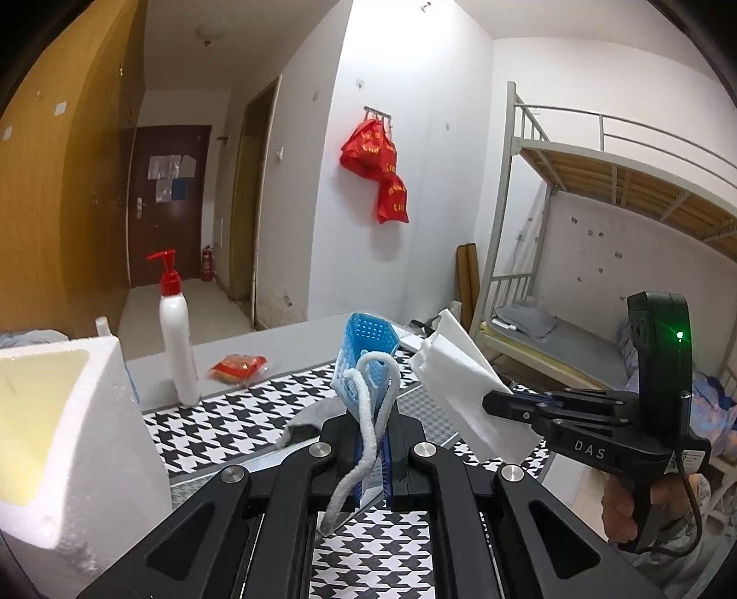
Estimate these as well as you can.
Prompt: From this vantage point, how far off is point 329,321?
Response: 2.1 ft, roughly.

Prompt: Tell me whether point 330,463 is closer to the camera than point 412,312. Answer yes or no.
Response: yes

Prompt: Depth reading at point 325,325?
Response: 2.0 ft.

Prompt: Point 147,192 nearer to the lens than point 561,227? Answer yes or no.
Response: no

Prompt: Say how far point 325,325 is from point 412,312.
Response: roughly 5.2 ft

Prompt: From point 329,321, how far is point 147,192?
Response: 11.5 ft or so.

